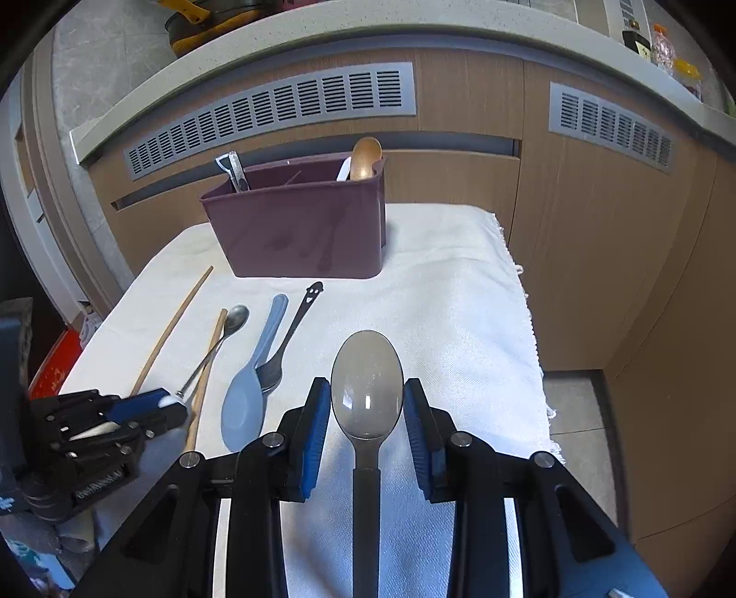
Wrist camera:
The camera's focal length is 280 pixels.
Based on this photo, what's the distance between the spot at (218, 245) and the grey spoon at (366, 391), in centimetres? Just the number. 36.5
the camera and the spot at (287, 263) less than 20 centimeters apart? Yes or no? No.
Depth of the spot at (369, 448) from the viewer, in centimetres? Just the number. 11.0
Can you tell me which is farther away, the spot at (591, 272) or the grey spoon at (366, 391)? spot at (591, 272)
How far is the spot at (413, 352) from me, looking through this camera, in centimetres? Just the number. 20.5
Is the distance from the camera to the spot at (569, 379) smaller than the distance from the camera to the spot at (296, 169)? Yes or no? No.
